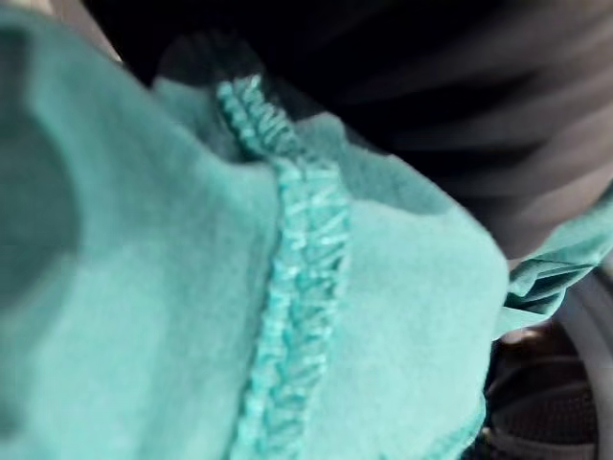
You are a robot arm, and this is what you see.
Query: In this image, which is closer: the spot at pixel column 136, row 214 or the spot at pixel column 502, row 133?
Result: the spot at pixel column 136, row 214
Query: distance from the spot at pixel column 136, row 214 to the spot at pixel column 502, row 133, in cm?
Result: 6.9 centimetres
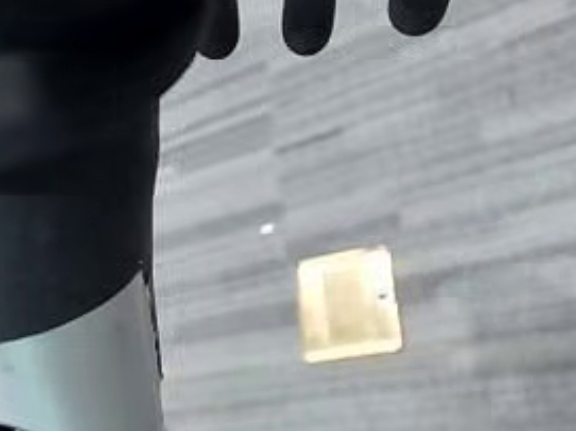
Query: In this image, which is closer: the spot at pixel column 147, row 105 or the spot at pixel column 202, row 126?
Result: the spot at pixel column 147, row 105
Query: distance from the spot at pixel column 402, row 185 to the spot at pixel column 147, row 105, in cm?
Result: 65.9 centimetres
